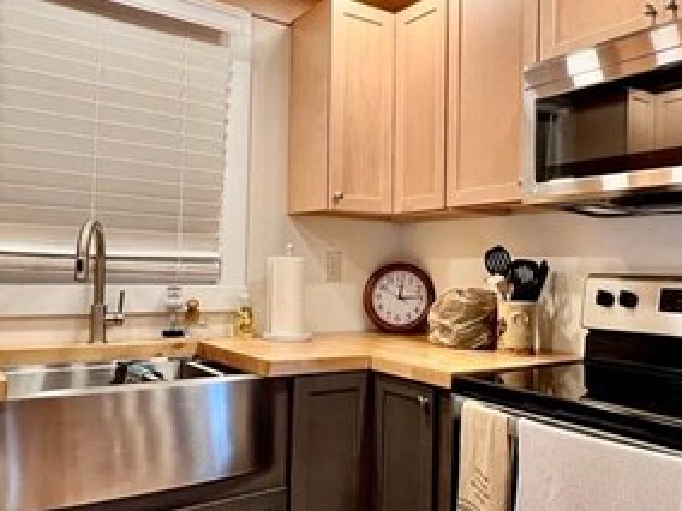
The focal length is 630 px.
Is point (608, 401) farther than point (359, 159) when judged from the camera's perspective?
No

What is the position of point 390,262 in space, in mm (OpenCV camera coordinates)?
(229, 37, 2776)

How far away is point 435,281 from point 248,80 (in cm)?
111

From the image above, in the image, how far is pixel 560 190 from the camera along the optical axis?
5.54 feet

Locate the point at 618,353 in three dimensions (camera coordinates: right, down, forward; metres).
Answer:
(0.83, 0.30, 1.82)

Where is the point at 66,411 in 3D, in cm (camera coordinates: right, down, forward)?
(-65, 38, 154)

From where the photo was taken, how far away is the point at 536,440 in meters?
1.37

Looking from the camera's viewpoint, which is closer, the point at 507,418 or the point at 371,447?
the point at 507,418

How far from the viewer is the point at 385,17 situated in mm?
2443

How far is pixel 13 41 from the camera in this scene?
6.81ft

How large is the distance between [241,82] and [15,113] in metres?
0.80

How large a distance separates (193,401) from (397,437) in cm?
61

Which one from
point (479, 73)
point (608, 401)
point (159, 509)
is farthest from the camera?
point (479, 73)

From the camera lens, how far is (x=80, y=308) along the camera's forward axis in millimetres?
2158

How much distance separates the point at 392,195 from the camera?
7.83ft

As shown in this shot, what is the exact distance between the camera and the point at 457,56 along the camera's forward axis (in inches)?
83.9

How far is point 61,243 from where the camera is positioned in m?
2.15

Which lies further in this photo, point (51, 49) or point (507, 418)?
point (51, 49)

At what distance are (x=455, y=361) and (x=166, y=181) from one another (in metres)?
1.22

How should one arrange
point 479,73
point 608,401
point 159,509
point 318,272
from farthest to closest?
point 318,272
point 479,73
point 159,509
point 608,401

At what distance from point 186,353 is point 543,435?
51.1 inches

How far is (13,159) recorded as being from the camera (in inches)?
81.4

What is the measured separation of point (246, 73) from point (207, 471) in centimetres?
151
